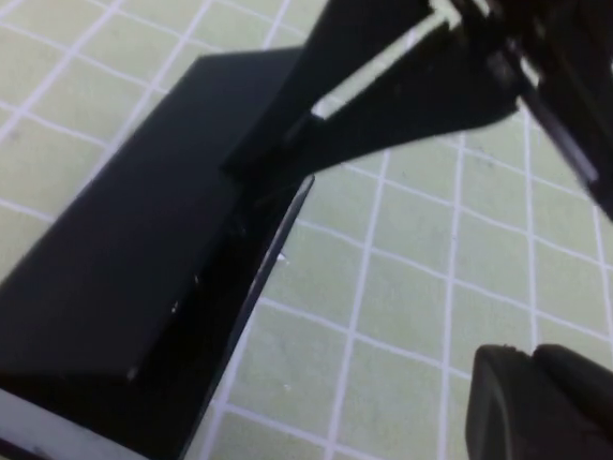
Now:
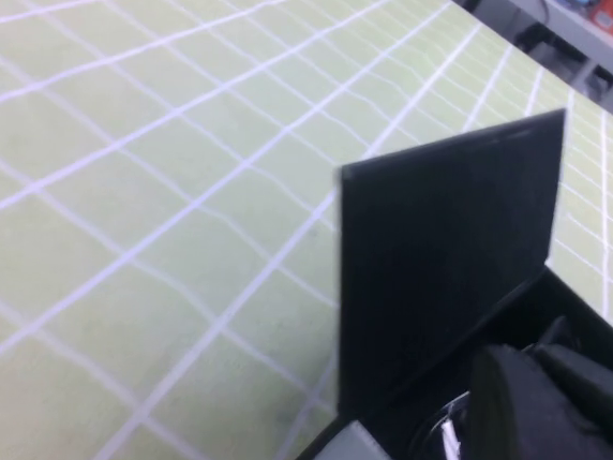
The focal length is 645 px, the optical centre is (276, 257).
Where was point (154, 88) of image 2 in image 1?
out of view
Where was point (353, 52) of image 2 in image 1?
out of view
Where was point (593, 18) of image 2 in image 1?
out of view
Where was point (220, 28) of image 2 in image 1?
out of view
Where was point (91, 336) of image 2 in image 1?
out of view
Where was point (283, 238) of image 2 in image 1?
out of view
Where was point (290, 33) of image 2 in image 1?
out of view
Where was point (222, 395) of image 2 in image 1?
out of view
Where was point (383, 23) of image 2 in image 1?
out of view
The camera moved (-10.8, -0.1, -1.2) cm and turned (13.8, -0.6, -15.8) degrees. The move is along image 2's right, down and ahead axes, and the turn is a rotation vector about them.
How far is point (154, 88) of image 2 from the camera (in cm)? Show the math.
In image 1: out of view, so can't triangulate
Depth by eye ≈ 30.1 cm
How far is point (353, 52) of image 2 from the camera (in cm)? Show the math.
In image 1: out of view, so can't triangulate
Depth by eye ≈ 45.3 cm
